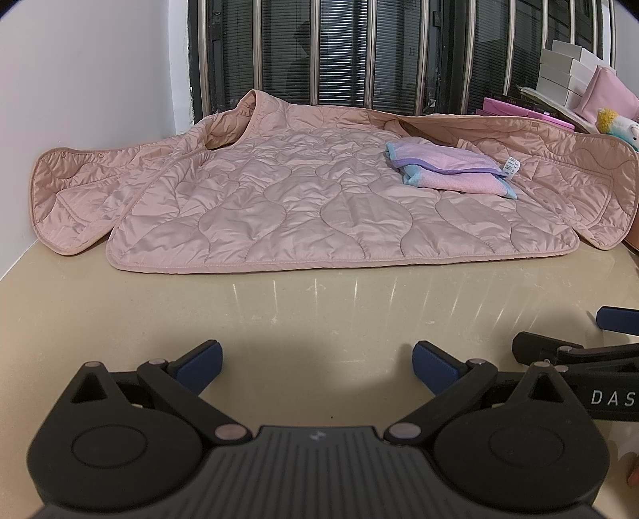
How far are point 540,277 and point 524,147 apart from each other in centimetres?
40.3

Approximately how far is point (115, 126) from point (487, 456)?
679 millimetres

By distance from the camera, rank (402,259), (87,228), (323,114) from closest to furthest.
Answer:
(402,259) < (87,228) < (323,114)

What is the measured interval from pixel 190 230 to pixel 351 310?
0.157m

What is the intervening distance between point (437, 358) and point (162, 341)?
153 mm

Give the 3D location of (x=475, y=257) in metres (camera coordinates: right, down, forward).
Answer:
(0.131, -0.013, 0.227)

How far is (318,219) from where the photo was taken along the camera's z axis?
0.264 meters

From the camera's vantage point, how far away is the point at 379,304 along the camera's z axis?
0.190 metres

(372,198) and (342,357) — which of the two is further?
(372,198)

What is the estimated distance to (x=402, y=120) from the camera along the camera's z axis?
59.7cm

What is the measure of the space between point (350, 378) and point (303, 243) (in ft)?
0.385

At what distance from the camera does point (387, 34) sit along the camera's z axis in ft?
1.949

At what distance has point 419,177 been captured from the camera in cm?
33.2

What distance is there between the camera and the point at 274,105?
0.574 meters

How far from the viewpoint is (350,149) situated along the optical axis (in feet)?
1.523

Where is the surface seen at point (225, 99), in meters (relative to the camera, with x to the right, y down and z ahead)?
(-0.241, -0.445, 0.654)

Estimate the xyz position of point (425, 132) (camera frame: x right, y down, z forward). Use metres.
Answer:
(0.230, -0.303, 0.569)

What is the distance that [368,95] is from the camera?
0.629m

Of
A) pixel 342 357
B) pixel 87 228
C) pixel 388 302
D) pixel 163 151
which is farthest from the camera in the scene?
pixel 163 151

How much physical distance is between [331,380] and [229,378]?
0.053 meters

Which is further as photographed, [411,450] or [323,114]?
[323,114]

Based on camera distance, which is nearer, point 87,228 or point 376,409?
point 376,409

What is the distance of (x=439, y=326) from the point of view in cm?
17.4
